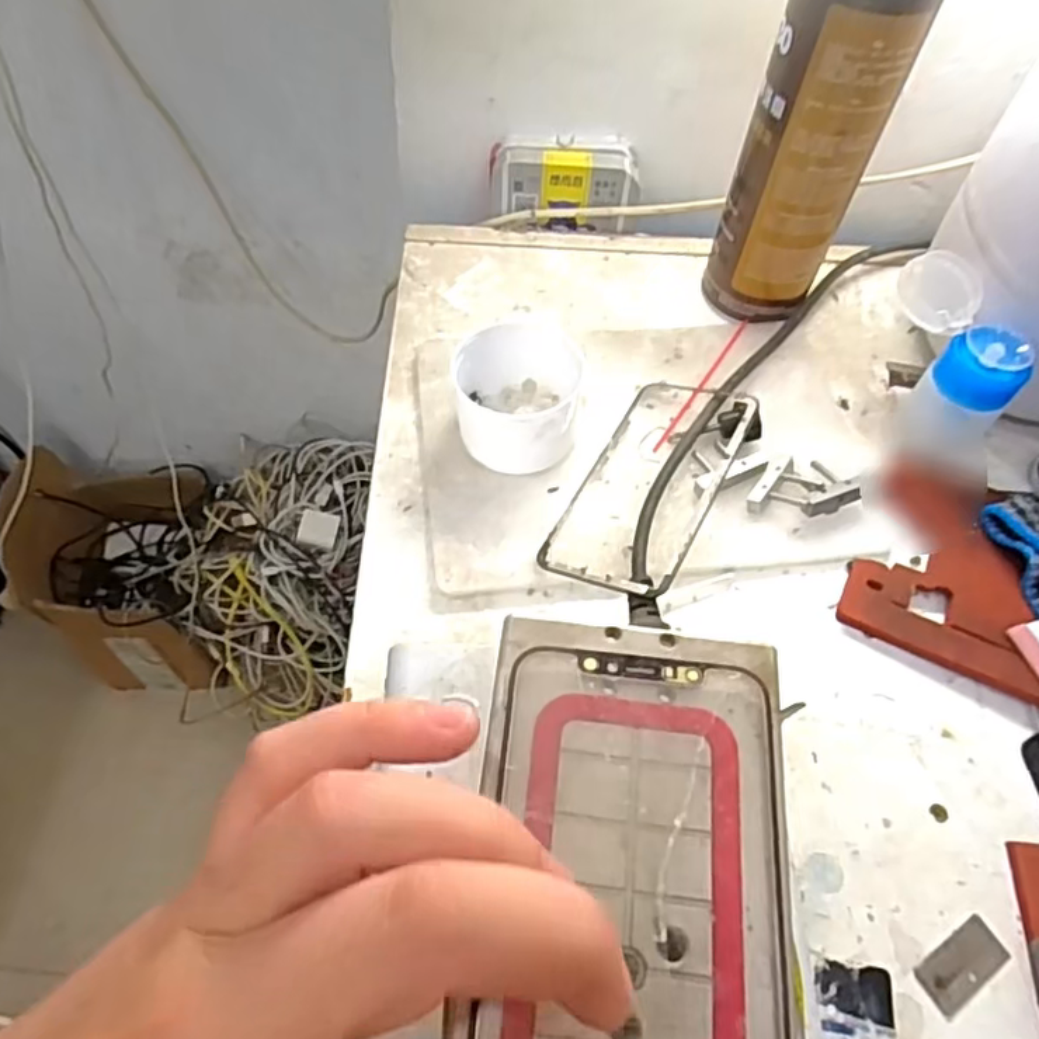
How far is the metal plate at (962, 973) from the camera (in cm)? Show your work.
Endpoints: (929, 997), (996, 936)
Physical size ≈ 3.6 cm
Size in pixels = √((996 − 929)² + (997 − 936)²) = 91 px
Focal length ≈ 790 px
Distance = focal length × physical size ÷ size in pixels = 790 × 3.6 ÷ 91 = 31.3 cm
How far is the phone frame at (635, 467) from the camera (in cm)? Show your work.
Endpoints: (703, 389), (598, 588)
Physical size ≈ 11.6 cm
Size in pixels = √((703 − 598)² + (588 − 389)²) = 225 px
Distance = focal length × physical size ÷ size in pixels = 790 × 11.6 ÷ 225 = 40.7 cm
